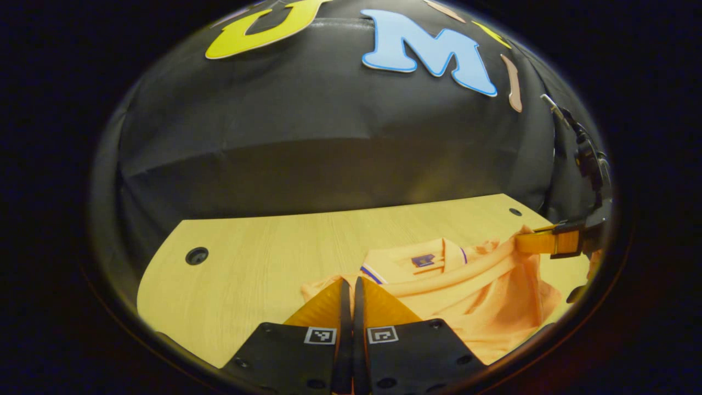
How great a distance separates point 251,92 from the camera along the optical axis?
25.3 cm

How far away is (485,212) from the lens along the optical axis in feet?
1.320

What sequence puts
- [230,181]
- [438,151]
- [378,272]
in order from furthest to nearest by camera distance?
1. [438,151]
2. [230,181]
3. [378,272]

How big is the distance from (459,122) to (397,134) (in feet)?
0.647

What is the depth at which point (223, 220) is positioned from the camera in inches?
13.15

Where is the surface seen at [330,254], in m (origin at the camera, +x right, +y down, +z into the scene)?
(-0.033, 0.095, 0.274)

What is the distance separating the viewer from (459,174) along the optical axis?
1.399 ft

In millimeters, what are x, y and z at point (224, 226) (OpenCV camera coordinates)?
(-283, 59, 313)

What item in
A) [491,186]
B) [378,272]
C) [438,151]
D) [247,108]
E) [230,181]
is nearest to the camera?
[378,272]

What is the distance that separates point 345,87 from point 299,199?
11.48 inches

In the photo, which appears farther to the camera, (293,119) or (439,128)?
(439,128)

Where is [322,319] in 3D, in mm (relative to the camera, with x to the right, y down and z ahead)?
(-16, 74, 77)

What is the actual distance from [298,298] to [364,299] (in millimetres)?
135

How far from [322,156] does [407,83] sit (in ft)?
0.891

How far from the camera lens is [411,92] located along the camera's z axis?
0.980ft

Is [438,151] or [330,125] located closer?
[330,125]

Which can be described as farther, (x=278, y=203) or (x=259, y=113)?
(x=278, y=203)

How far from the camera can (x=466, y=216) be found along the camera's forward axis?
0.385 metres

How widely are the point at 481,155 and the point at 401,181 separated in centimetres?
29.7

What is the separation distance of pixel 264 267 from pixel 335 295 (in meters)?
0.180

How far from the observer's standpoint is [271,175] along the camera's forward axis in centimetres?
33.8

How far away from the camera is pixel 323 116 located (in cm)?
30.3

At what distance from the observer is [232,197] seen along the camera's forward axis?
344 mm
